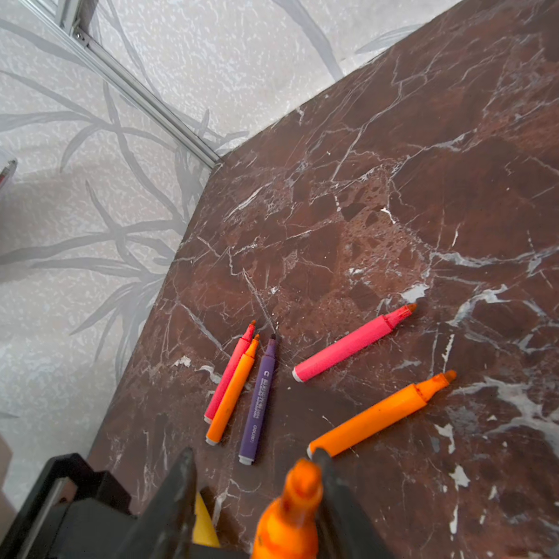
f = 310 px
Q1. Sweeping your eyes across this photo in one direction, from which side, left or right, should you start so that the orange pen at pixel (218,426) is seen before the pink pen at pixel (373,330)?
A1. left

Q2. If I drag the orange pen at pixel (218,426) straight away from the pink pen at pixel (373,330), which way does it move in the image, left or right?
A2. left

